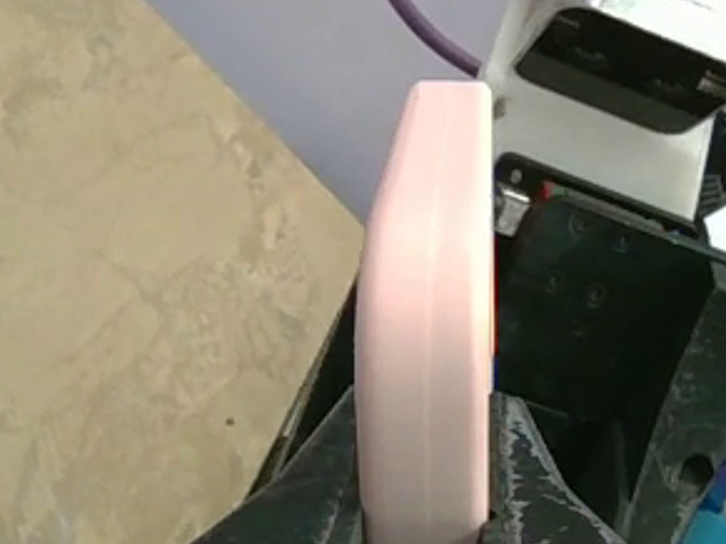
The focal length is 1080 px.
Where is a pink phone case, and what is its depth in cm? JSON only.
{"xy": [422, 295], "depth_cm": 10.4}
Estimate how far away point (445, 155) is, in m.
0.117
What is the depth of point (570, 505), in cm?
10.0
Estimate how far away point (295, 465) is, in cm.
11.3
